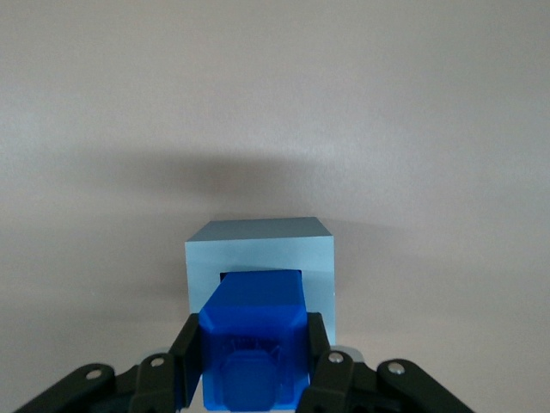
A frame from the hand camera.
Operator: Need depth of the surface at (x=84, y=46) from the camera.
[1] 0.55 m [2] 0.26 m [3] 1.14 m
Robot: [2]
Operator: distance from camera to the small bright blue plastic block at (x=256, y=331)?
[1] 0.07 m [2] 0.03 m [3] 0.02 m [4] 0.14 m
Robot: [4]
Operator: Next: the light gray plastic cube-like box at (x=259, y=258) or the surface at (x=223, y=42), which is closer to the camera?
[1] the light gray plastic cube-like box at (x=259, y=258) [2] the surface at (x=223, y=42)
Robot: [1]
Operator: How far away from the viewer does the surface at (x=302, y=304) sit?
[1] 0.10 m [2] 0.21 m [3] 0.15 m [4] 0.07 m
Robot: [3]
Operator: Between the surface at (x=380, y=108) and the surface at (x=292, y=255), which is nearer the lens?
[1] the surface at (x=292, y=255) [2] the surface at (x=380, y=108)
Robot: [1]
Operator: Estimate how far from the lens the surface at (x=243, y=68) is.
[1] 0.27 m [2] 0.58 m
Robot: [1]
